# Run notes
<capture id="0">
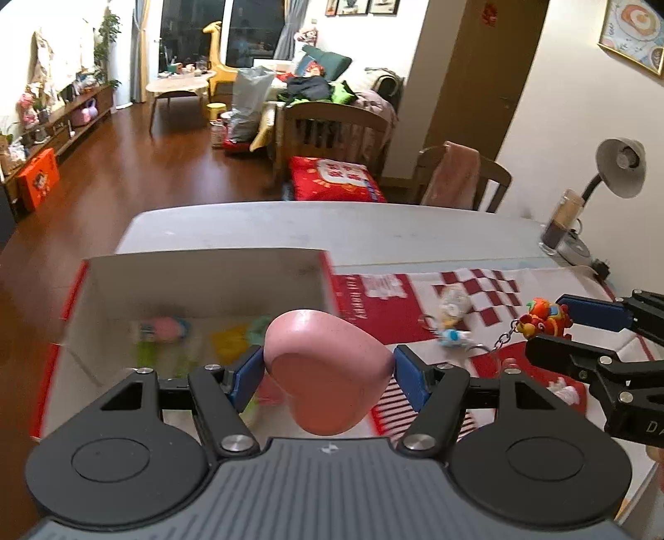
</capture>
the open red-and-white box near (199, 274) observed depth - 31.9 centimeters
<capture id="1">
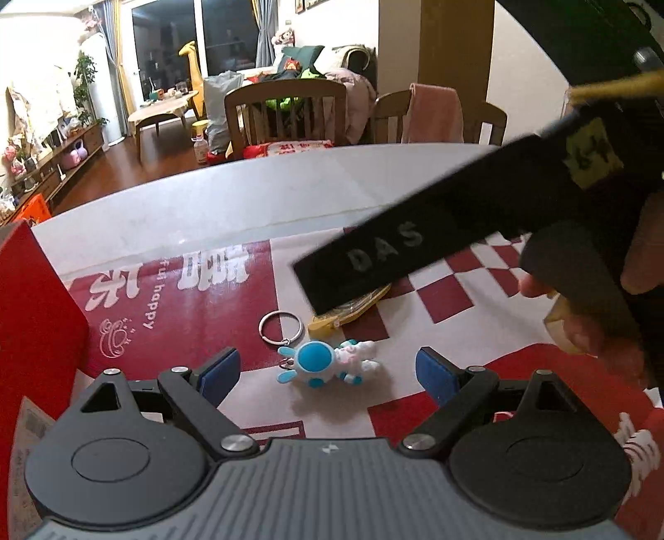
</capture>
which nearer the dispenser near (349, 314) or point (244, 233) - the dispenser near (349, 314)
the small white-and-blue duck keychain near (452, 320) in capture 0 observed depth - 42.6 centimeters
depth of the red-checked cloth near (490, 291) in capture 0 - 48.3 centimeters
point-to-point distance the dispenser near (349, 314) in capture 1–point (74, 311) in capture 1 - 21.0 centimeters
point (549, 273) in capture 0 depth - 58.9 centimeters
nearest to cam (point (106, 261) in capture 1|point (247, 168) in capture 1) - point (106, 261) in capture 1
